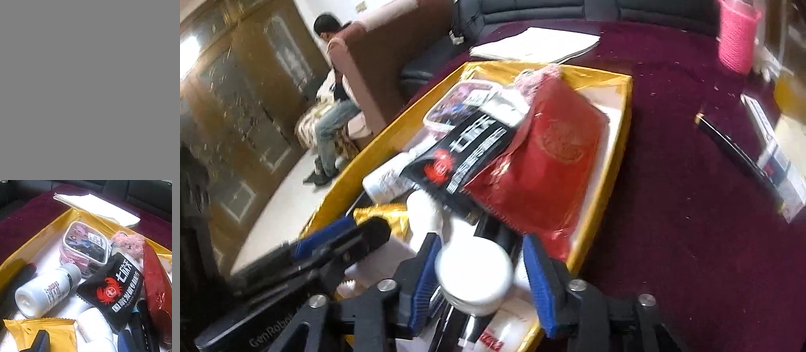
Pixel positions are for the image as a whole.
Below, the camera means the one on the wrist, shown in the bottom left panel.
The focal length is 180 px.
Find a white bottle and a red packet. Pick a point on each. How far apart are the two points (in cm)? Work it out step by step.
White bottle: at (46, 292), depth ≈ 15.5 cm
Red packet: at (160, 292), depth ≈ 18.1 cm
Difference across the image ≈ 11.6 cm
Depth difference = 18.1 - 15.5 = 2.6 cm
Distance = √(difference across the image² + depth difference²) = √(11.6² + 2.6²) = 11.9 cm
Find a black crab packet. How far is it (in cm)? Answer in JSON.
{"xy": [113, 290], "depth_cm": 17.6}
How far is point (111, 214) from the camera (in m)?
0.422
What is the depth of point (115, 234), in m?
0.290
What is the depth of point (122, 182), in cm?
116.8
